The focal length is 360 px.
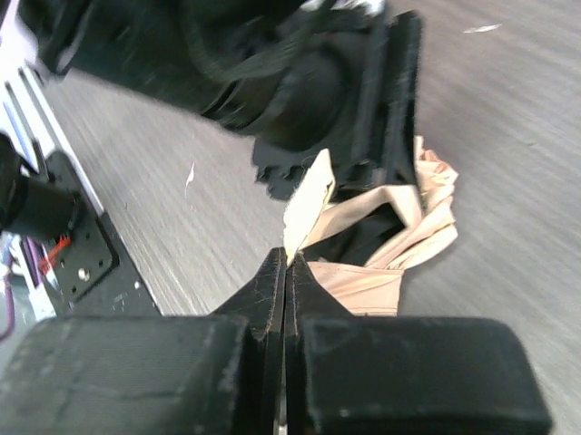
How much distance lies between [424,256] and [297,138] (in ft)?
0.441

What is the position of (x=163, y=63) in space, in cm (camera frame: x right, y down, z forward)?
(-4.1, -4.9, 11.4)

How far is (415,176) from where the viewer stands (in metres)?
0.216

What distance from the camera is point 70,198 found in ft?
1.262

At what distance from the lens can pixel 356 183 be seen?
15.9 centimetres

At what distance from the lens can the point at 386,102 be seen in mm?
166

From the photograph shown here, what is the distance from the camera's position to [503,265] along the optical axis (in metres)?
0.236

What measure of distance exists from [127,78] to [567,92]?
0.291 metres

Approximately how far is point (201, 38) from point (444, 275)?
0.215m

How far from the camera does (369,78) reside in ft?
0.513

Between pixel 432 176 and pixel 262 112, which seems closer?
pixel 262 112

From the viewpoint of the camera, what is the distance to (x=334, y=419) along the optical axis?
29 millimetres

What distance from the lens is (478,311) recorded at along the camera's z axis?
0.766ft

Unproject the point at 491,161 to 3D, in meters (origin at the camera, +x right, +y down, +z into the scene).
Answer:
(0.146, -0.041, 0.258)

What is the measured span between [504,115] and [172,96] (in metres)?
0.247

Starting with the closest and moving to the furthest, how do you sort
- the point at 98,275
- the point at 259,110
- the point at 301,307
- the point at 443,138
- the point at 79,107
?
the point at 301,307
the point at 259,110
the point at 443,138
the point at 98,275
the point at 79,107

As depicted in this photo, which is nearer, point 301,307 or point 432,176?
point 301,307
